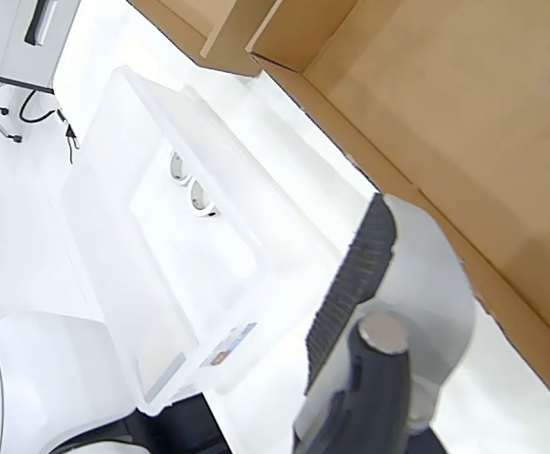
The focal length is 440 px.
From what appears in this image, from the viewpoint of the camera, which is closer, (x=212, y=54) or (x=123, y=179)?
(x=212, y=54)

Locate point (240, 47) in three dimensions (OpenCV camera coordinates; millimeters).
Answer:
(-33, -162, 396)

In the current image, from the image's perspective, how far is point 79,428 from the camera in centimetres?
46.9

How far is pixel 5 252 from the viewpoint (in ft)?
8.506

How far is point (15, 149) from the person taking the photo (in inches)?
102.86

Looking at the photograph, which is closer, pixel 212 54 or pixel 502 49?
pixel 502 49

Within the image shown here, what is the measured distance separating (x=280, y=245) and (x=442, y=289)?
24.1cm

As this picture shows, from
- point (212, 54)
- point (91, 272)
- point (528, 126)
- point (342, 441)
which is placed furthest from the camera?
point (91, 272)

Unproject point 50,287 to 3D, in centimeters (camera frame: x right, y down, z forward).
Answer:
(-121.1, 33.8, 215.3)

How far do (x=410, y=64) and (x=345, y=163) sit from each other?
3.35 inches

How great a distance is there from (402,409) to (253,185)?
0.331 meters

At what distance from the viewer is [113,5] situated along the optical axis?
0.626m

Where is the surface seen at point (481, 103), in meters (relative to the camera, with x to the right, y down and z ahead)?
(0.127, -0.078, 0.310)

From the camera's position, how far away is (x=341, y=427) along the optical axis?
2.75 inches

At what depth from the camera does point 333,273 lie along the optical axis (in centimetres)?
37.5

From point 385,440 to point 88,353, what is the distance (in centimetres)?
52.5

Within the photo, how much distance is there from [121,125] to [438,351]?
1.504 ft

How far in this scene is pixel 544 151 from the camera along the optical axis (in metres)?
0.288

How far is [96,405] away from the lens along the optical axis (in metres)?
0.487

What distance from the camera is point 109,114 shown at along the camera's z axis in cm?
45.3

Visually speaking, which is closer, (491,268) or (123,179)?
(491,268)

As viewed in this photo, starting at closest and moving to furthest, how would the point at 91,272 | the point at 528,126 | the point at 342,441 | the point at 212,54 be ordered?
1. the point at 342,441
2. the point at 528,126
3. the point at 212,54
4. the point at 91,272

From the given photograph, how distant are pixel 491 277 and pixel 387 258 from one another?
0.221 meters
